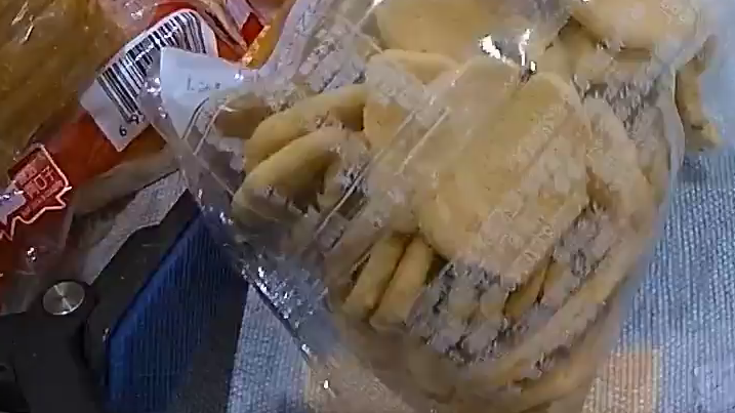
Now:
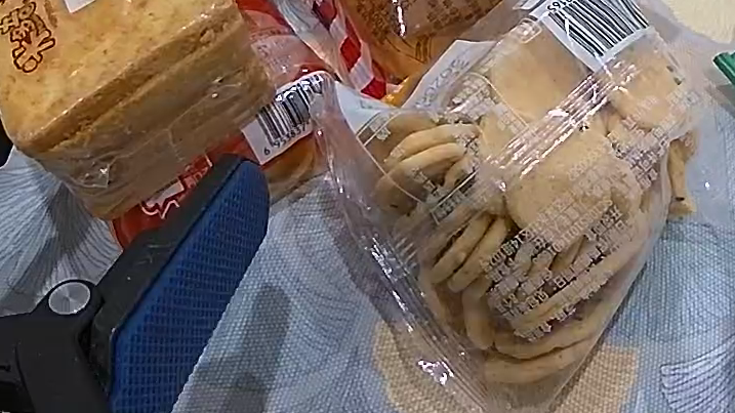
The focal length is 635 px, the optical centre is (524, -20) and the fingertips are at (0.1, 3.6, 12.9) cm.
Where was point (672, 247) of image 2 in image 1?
[694, 196]
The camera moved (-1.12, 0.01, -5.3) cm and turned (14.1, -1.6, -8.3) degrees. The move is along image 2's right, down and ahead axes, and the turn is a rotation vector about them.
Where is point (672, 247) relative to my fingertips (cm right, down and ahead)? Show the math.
Match in image 1: (694, 196)
Lens distortion: noticeable, but triangulation still works here
With the camera's turn undone = (694, 196) rotated by (-14.1, 1.6, 8.3) degrees = (687, 421)
Shift in y = 421 - 247 = 174 px
Pixels from centre = 421 - (-20) = 441 px
Depth = (focal length × move down - pixels from centre × move ahead) / shift = (635 × 0.01 - 441 × (-5.3)) / 174 = (6.35 - (-2337.3)) / 174 = 2343.65 / 174 = 13.5 cm
Right of the camera ≈ 3.4 cm
Down from the camera ≈ 6.2 cm
Offset = (right, down, depth) - fingertips = (3.4, 6.2, 13.5) - (0.1, 3.6, 12.9) = (3.3, 2.6, 0.6) cm
Between the fingers? no
